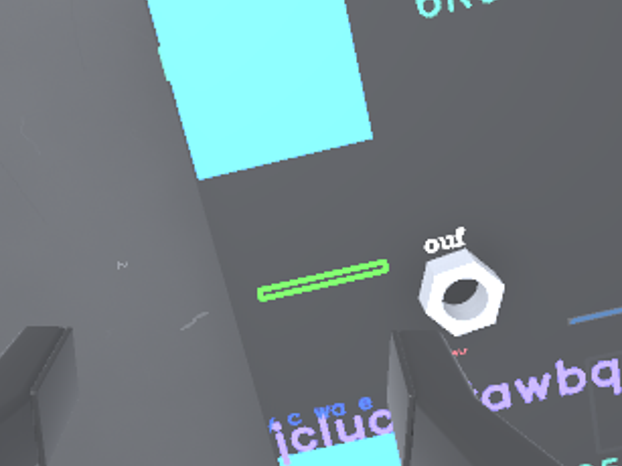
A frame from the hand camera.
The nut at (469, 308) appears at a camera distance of 0.206 meters.
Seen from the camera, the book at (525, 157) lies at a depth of 0.197 meters.
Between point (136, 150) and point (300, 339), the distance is 0.072 meters.
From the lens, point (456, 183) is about 0.198 meters away.
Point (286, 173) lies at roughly 0.194 meters from the camera.
